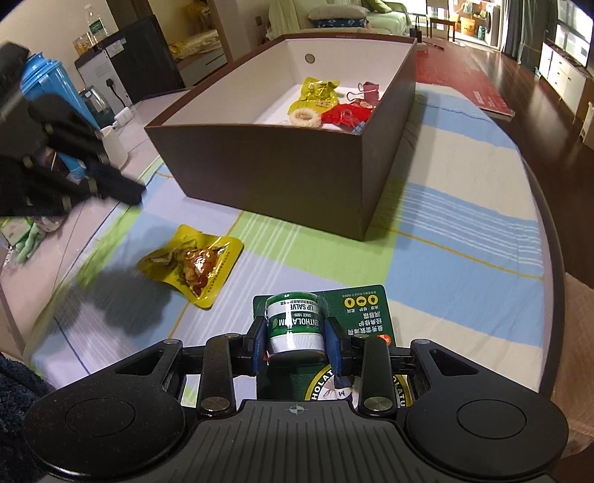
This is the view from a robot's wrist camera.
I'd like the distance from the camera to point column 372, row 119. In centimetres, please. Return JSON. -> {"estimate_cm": 18.0}
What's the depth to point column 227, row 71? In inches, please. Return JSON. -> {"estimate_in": 12.8}
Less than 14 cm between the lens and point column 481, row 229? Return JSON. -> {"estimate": false}
